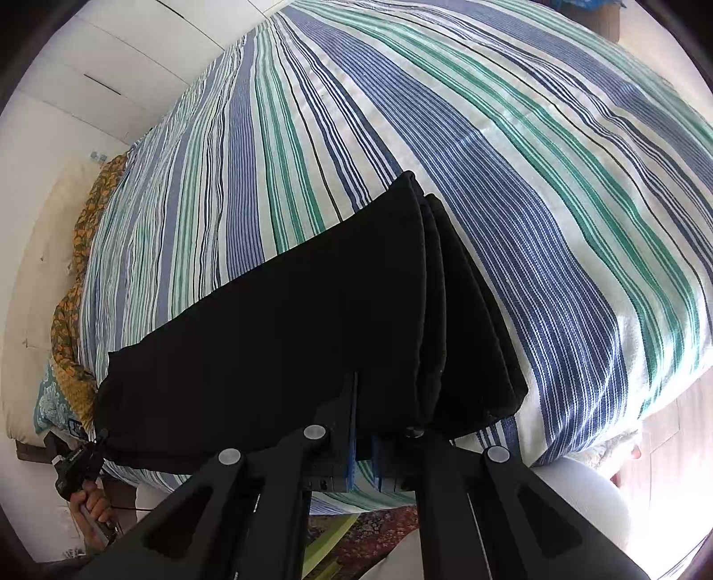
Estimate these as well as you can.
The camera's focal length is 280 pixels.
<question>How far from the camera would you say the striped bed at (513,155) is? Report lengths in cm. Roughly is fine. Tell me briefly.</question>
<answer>From where the picture was taken, the striped bed at (513,155) is about 13 cm away.</answer>
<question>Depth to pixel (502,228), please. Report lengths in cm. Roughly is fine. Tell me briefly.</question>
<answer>The camera sees pixel (502,228) at a depth of 12 cm.</answer>
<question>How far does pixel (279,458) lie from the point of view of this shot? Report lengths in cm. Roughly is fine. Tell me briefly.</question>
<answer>Measured from the camera, pixel (279,458) is 6 cm away.</answer>
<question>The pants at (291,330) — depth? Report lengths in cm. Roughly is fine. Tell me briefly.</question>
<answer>The pants at (291,330) sits 15 cm from the camera.</answer>
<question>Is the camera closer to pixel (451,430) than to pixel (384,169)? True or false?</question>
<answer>true</answer>
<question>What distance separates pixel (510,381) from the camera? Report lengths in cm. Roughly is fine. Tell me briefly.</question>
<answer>From where the picture was taken, pixel (510,381) is about 10 cm away.</answer>
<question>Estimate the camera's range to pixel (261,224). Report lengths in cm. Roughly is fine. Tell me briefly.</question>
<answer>Pixel (261,224) sits 22 cm from the camera.</answer>
